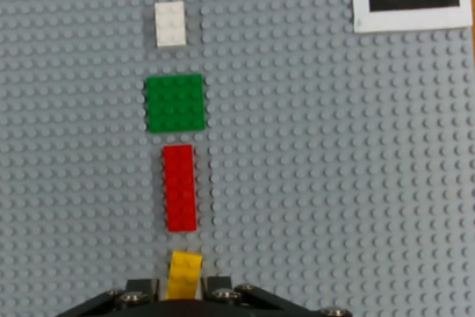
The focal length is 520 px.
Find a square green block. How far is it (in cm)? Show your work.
Position in the image: (175, 91)
Endpoints: (173, 75), (177, 131)
Span in pixels = √((177 − 173)² + (131 − 75)²) = 56 px
True span ≈ 3.1 cm
Distance = focal length × true span / span in pixels = 520 × 3.1 / 56 = 28.8 cm
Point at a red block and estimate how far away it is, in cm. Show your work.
Position in the image: (175, 152)
Endpoints: (177, 146), (182, 232)
Span in pixels = √((182 − 177)² + (232 − 146)²) = 86 px
True span ≈ 4.7 cm
Distance = focal length × true span / span in pixels = 520 × 4.7 / 86 = 28.4 cm
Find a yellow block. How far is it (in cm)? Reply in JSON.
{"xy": [186, 260], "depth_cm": 27.7}
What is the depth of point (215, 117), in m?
0.296
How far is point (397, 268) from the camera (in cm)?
28.8
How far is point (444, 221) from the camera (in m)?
0.289
